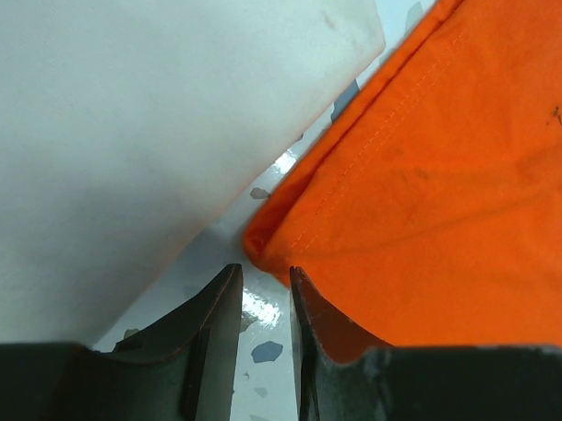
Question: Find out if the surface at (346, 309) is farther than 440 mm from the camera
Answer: no

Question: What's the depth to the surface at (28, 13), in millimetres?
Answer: I'd say 75 mm.

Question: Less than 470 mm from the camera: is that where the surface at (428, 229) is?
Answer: yes

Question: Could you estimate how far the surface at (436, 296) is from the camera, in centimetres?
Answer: That's 20.1 cm.

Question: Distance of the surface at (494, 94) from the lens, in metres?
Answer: 0.180 m.

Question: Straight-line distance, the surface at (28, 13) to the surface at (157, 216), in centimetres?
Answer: Close to 5.1 cm.

